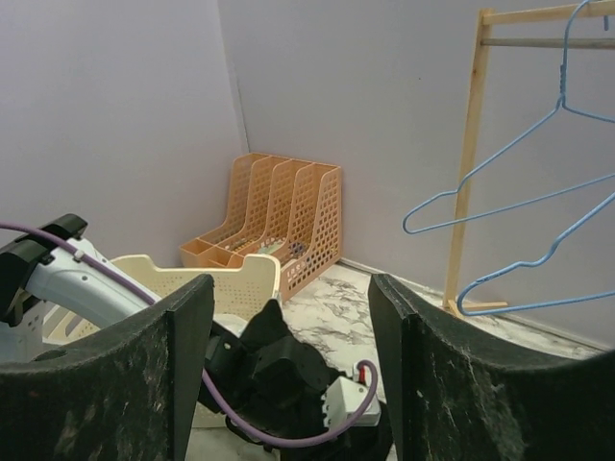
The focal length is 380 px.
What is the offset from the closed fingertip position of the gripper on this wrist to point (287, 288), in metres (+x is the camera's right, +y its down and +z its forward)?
(-0.046, 0.121, 0.787)

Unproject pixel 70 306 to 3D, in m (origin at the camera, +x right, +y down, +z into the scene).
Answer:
(-0.245, 0.077, 0.384)

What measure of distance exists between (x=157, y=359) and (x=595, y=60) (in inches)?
30.94

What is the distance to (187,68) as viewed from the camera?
37.73 inches

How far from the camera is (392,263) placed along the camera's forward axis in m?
1.021

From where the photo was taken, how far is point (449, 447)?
74 millimetres

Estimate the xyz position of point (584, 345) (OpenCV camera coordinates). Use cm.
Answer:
(56.0, 23.0, 76.0)

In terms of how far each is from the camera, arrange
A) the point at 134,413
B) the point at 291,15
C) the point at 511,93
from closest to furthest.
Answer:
the point at 134,413, the point at 511,93, the point at 291,15

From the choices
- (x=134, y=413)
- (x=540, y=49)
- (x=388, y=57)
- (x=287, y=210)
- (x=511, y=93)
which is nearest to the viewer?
(x=134, y=413)

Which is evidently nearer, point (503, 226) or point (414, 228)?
point (503, 226)

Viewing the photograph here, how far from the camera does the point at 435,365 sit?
3.02 inches

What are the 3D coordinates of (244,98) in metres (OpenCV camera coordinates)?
(-0.192, -0.398, 1.121)

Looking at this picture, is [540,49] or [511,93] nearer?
[540,49]

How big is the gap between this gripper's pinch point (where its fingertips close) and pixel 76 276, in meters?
0.325

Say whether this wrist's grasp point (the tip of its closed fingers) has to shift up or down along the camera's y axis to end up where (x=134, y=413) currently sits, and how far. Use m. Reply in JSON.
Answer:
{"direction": "down", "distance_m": 0.019}

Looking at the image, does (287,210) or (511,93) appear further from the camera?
(287,210)

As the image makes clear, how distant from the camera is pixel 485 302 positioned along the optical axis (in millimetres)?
893

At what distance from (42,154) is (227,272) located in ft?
1.438

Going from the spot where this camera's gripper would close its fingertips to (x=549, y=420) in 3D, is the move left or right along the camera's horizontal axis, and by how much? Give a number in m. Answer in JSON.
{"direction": "right", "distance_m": 0.037}

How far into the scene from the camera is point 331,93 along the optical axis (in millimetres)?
936

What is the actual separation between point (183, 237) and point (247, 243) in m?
0.183

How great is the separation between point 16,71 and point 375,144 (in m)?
0.737

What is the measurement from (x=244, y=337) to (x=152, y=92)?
665 millimetres

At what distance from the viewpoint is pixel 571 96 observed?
0.647 metres

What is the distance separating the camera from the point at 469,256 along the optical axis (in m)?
0.878

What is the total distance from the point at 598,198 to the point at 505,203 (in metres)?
0.155

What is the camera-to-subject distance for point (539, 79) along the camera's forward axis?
66.5 centimetres
